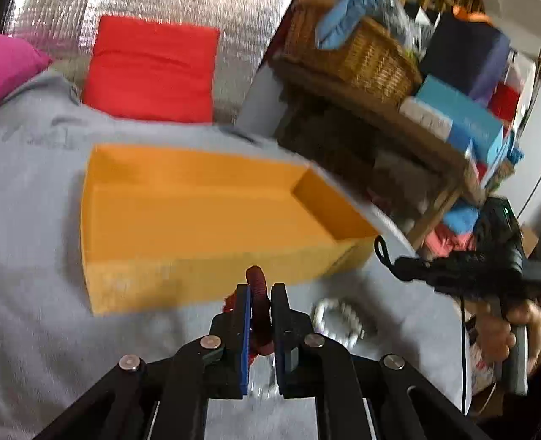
Give an estimate of the distance between the open orange box at <189, 214> and the spot at pixel <358, 56>. 634 mm.
Farther one, the open orange box at <189, 214> or the spot at pixel <267, 124>? The spot at pixel <267, 124>.
How far does the camera sit from the spot at pixel <201, 15>? 655 mm.
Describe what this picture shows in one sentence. A black robot gripper holds a small dark red item over a grey fabric surface with an open box, a cushion and some cables on it, and a second black gripper reaches in from the right.
Give me the range from the camera to the wicker basket at <354, 53>. 589 mm.
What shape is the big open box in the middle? A shallow rectangular box
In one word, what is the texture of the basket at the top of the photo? Woven
